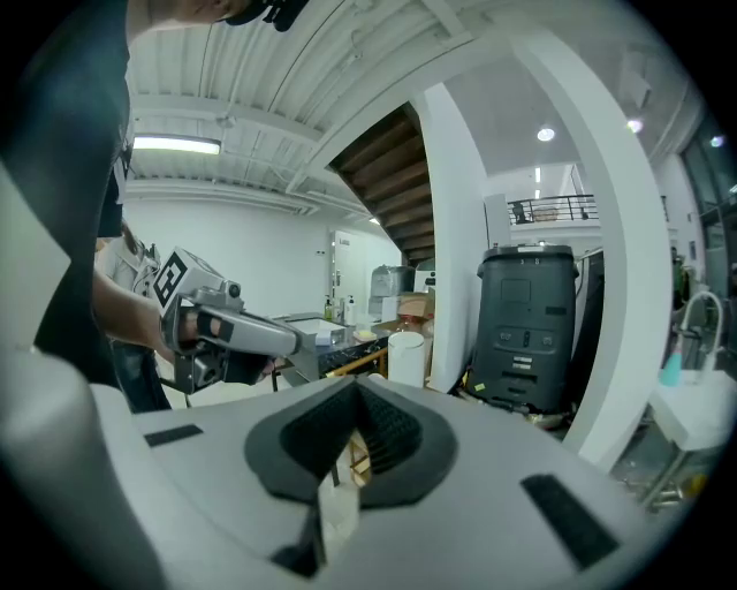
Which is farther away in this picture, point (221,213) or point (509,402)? Point (221,213).
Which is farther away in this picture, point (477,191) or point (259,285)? Point (259,285).
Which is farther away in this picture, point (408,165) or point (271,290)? Point (271,290).
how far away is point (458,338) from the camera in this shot 1.1 m.
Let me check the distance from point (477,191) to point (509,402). 2.0 m.
